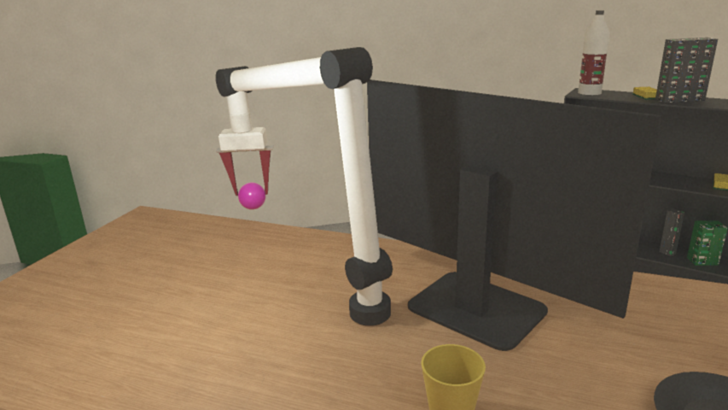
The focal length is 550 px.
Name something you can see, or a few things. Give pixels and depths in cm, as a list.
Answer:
- cup (452, 371): 80.8 cm
- monitor (510, 201): 90.2 cm
- ball (252, 196): 130.5 cm

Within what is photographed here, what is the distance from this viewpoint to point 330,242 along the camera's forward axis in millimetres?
1307

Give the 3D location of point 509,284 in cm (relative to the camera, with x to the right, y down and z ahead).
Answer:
(29.2, 16.0, 110.5)

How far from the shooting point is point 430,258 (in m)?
1.22

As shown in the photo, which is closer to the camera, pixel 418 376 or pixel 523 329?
pixel 418 376

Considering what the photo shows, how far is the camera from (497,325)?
966 mm

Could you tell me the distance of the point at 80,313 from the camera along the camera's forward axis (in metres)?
1.06

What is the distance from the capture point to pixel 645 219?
7.602 ft

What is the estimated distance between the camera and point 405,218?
3.515ft

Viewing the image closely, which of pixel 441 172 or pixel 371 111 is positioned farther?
pixel 371 111

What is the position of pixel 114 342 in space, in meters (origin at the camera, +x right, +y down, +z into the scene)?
(-0.442, 0.243, 0.973)

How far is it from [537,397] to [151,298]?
2.456 ft

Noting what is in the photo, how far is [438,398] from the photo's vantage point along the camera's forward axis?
0.74 meters

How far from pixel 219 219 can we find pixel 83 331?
501 millimetres

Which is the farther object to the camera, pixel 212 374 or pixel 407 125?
pixel 407 125

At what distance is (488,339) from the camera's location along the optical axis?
3.049ft

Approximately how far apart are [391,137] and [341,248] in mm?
349

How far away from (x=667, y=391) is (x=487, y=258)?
326 millimetres
